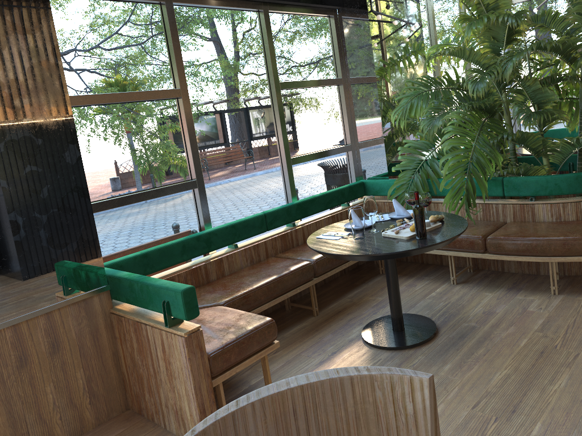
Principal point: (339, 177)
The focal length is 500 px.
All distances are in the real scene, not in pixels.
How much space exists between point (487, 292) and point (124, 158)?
294cm

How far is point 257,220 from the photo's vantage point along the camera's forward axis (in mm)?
4150

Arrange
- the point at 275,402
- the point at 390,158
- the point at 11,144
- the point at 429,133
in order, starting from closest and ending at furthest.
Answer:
the point at 275,402 < the point at 11,144 < the point at 429,133 < the point at 390,158

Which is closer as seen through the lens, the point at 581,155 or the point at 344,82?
the point at 581,155

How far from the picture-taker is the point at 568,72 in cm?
456

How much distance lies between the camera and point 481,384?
2.80 metres

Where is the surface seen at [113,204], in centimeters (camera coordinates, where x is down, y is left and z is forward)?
(18, 152, 339)

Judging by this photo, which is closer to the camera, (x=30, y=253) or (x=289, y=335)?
(x=30, y=253)

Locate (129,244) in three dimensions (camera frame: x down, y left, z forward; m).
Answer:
(0.47, 1.46, 3.53)

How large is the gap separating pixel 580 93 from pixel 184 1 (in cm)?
349

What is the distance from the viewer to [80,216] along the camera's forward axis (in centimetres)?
286

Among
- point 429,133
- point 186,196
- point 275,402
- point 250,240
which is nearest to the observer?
point 275,402

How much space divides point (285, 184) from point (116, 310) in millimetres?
2039

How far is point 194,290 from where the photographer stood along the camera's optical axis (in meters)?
2.52

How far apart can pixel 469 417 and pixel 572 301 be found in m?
1.58

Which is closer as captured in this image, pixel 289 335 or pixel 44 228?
pixel 44 228

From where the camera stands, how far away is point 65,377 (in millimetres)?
2784

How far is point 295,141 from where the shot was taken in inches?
189

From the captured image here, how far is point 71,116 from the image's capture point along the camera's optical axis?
9.29 ft

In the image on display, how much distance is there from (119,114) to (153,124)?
25 centimetres

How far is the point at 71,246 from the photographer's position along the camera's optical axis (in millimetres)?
2820

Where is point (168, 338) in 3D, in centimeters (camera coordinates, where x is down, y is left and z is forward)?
(82, 87, 257)

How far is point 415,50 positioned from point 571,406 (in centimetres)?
405
